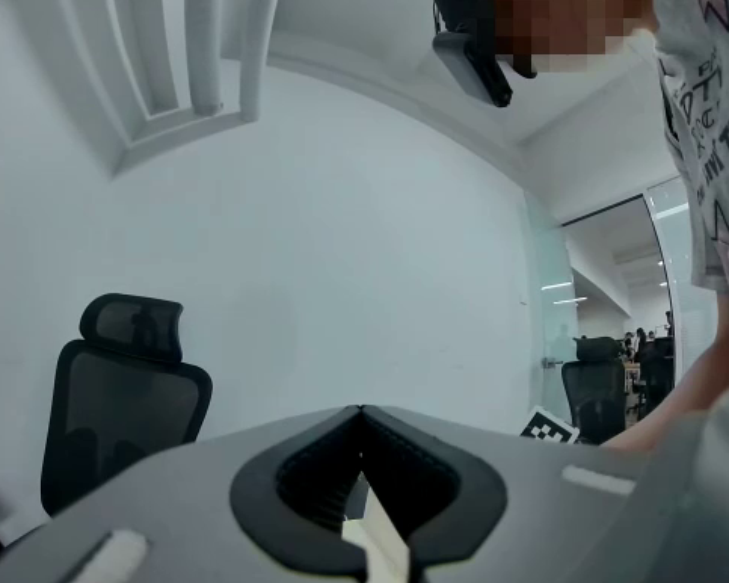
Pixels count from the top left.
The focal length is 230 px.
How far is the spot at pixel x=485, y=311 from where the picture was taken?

About 1219 millimetres.

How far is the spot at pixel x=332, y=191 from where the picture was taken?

About 957 millimetres.

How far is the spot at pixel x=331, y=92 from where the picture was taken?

About 1083 millimetres.

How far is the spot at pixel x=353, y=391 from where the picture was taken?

About 830 millimetres.

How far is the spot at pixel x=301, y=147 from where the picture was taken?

About 935 millimetres.

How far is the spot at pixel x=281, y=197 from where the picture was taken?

About 859 millimetres.

